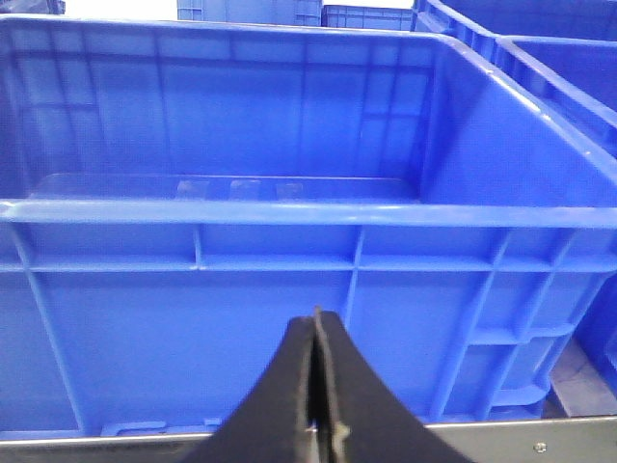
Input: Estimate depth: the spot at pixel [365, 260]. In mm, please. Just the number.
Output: 205
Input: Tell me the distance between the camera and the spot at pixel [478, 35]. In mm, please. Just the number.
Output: 475
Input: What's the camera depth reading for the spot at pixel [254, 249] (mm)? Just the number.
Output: 200
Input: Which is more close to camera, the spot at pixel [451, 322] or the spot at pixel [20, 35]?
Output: spot at pixel [451, 322]
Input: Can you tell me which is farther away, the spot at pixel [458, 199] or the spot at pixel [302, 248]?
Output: spot at pixel [458, 199]
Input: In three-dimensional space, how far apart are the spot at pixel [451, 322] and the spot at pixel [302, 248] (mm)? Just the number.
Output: 92
